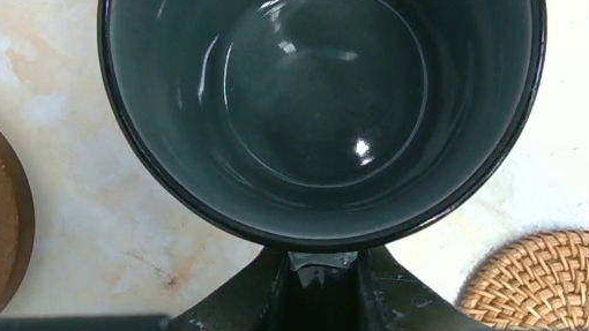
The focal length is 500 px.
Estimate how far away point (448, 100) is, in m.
0.133
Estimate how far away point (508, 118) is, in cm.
10.3
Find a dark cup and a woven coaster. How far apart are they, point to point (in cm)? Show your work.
Dark cup: pixel (322, 16), depth ~ 14.2 cm
Woven coaster: pixel (571, 281), depth ~ 20.0 cm
Offset in the image plane ~ 13.4 cm
Depth offset = 20.0 - 14.2 = 5.8 cm
Distance = sqrt(offset in the image plane**2 + depth offset**2) = sqrt(13.4**2 + 5.8**2) = 14.6 cm
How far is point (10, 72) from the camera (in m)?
0.195
